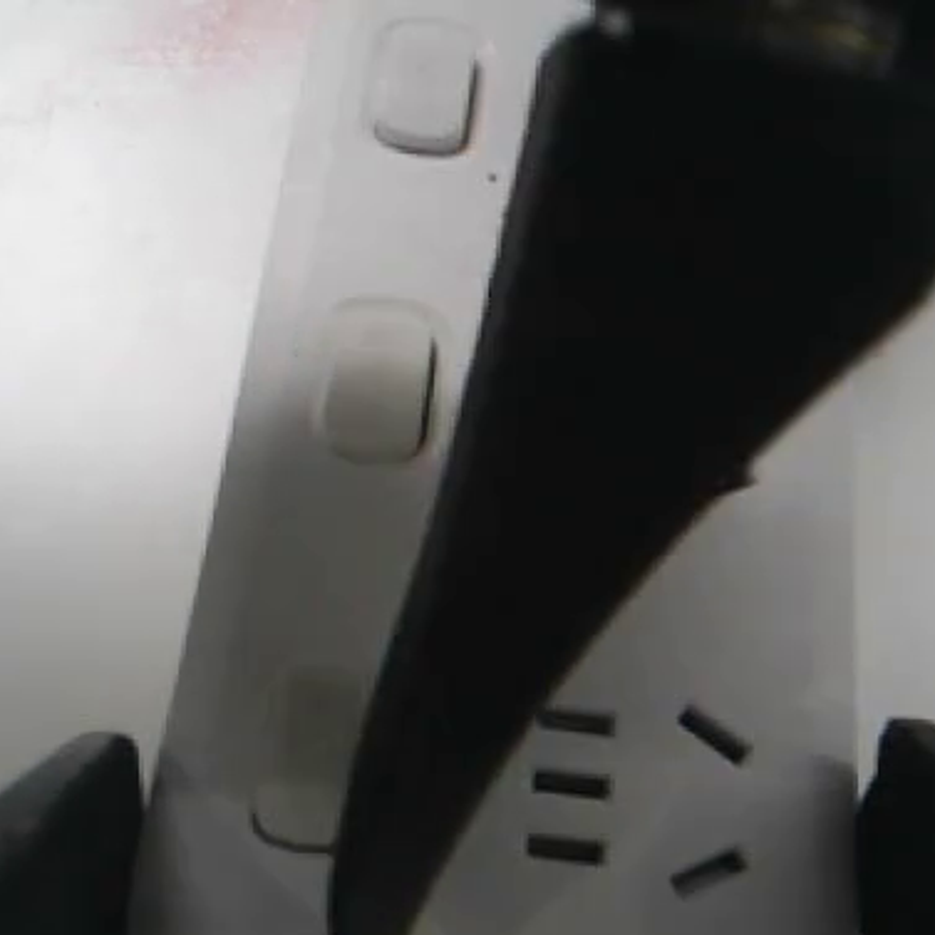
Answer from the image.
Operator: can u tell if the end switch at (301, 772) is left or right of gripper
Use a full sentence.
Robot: Aligning the TCP with the end switch at (301, 772) requires a shift to the left.
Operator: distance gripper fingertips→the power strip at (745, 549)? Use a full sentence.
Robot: The power strip at (745, 549) is located 3.8 cm from the end effector's fingertips.
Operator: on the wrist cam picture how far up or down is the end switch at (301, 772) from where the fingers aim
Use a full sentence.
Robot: The tool-frame vertical offset from the gripper line to the end switch at (301, 772) comes out to 1.5 cm up.
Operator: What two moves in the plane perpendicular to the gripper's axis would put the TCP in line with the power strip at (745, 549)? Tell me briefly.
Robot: You'd move 2.3 cm right and 3.0 cm up.
